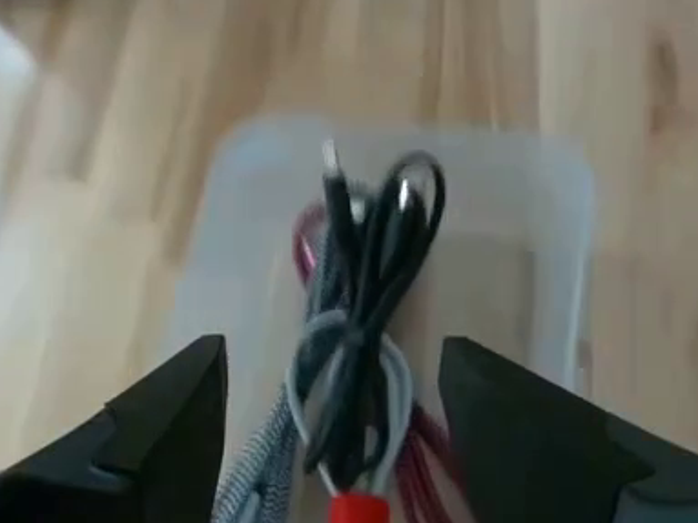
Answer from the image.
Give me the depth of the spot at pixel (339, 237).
8.8 in.
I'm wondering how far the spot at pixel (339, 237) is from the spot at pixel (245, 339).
2.4 in.
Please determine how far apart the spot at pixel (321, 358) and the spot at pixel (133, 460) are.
6.3 in.
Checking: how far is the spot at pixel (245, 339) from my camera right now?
9.6 in.
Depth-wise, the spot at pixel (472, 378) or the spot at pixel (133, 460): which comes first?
The spot at pixel (133, 460).
